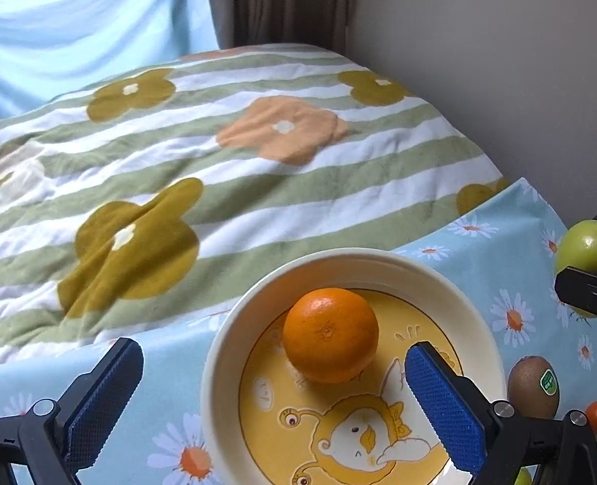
The distance between the lens and the surface at column 106, row 368 is 7.8 centimeters.
The surface at column 71, row 344 sits 34.3 centimeters from the camera.
The camera is separated from the surface at column 164, row 440 by 16.0 centimeters.
From the lens, the surface at column 23, row 134 is about 57.1 centimeters away.
Along the camera's viewing axis, the surface at column 288, row 78 is 82.7 centimeters out.
As far as I can tell, the surface at column 90, row 325 is 36.1 centimeters from the camera.
The distance between the lens and the surface at column 419, row 383 is 10.1 centimeters.
